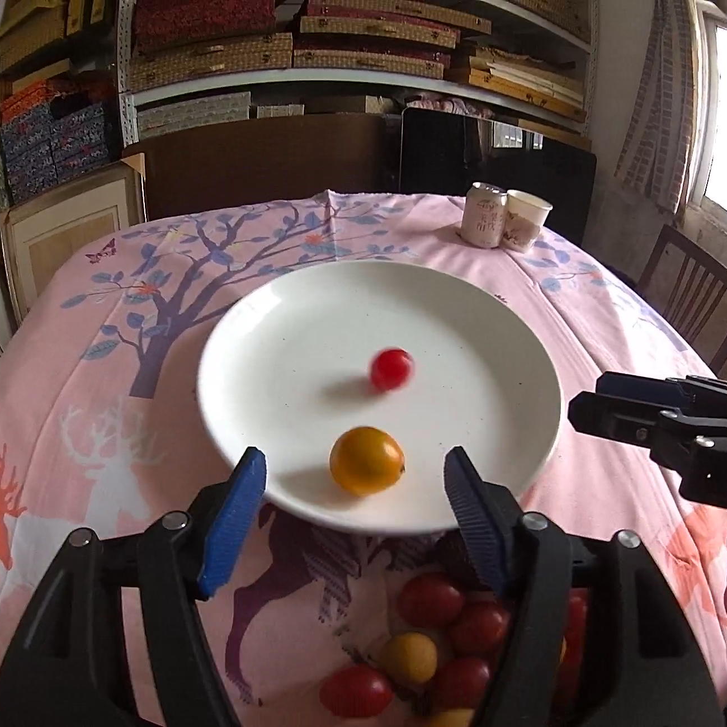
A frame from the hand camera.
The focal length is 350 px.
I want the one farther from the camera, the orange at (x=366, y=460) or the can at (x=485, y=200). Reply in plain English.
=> It would be the can.
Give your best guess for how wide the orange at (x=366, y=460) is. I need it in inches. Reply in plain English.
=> Probably around 1.5in.
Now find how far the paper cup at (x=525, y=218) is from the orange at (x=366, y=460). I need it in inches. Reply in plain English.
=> roughly 17.7in
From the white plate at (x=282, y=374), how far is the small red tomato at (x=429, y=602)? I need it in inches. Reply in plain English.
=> The distance is about 7.2in.
